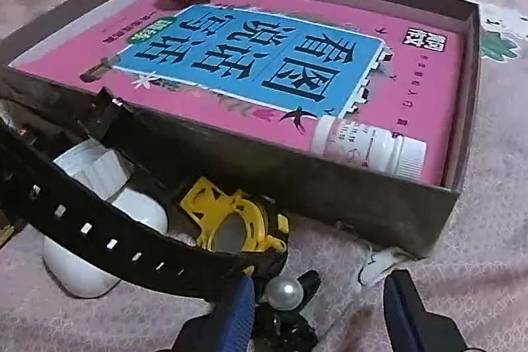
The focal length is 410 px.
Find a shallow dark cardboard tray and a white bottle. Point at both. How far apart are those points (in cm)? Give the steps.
Shallow dark cardboard tray: at (389, 211), depth ≈ 15.6 cm
White bottle: at (349, 141), depth ≈ 16.3 cm
Gap across the image ≈ 3.1 cm
Depth gap = 16.3 - 15.6 = 0.7 cm
Total distance = √(gap across the image² + depth gap²) = √(3.1² + 0.7²) = 3.2 cm
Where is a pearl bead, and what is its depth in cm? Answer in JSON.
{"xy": [282, 289], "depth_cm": 14.1}
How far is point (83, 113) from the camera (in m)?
0.18
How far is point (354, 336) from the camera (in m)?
0.14
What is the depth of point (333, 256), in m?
0.16
